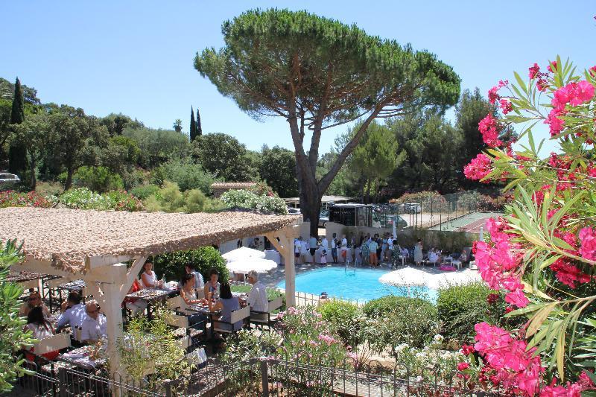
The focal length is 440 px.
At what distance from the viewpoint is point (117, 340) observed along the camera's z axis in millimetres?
5738

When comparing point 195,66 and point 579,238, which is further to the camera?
point 195,66

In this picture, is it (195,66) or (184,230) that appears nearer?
(184,230)

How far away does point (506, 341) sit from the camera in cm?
251

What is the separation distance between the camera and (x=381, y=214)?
2172 cm

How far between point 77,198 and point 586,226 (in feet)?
51.1

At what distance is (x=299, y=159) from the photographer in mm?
22812

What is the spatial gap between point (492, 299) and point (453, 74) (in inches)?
829

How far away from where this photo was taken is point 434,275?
1189cm

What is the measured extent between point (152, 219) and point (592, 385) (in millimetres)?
7857

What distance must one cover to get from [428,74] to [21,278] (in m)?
18.7

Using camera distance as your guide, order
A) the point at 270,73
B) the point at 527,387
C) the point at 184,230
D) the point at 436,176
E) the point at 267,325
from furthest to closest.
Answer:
the point at 436,176 → the point at 270,73 → the point at 267,325 → the point at 184,230 → the point at 527,387

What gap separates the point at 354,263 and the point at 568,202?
17199mm

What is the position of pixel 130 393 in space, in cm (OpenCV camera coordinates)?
(-210, 245, 549)

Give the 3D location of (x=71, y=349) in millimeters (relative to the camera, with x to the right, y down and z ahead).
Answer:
(-3760, 2515, 7285)

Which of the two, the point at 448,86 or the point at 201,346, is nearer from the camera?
the point at 201,346

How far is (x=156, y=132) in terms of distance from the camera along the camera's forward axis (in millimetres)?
54344

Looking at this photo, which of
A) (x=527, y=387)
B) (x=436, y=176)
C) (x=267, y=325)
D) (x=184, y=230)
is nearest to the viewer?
(x=527, y=387)

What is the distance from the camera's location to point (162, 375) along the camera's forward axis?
5746 millimetres

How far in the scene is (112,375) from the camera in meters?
5.75

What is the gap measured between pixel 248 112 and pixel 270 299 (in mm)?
15261

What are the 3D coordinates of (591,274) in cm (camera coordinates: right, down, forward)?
(185, 48, 277)

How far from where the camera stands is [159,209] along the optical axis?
1822cm
